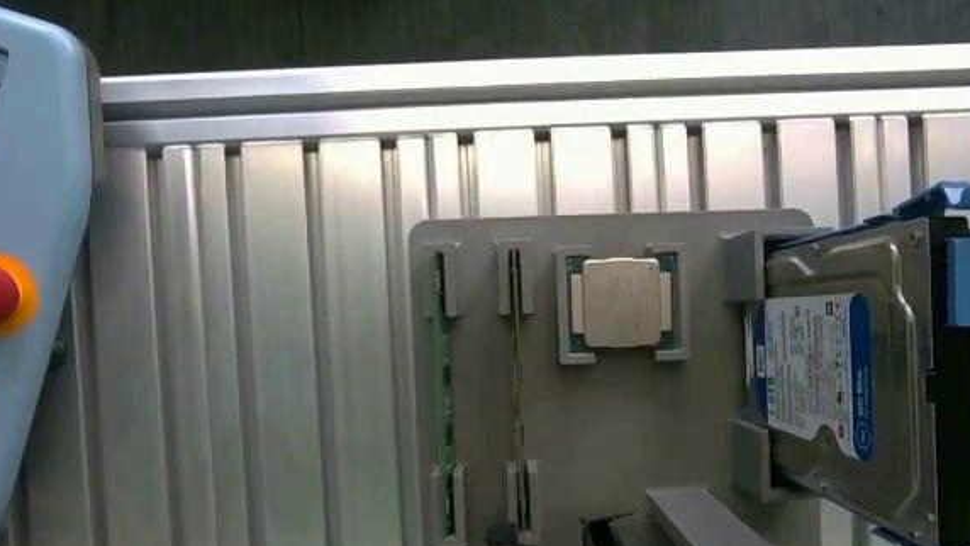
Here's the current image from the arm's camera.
[INFO] true width of the square silver processor at (619, 306): 4.8 cm.
[INFO] Distance (the square silver processor at (619, 306), the hard drive at (872, 392)): 12.9 cm.
[INFO] depth at the hard drive: 22.5 cm.
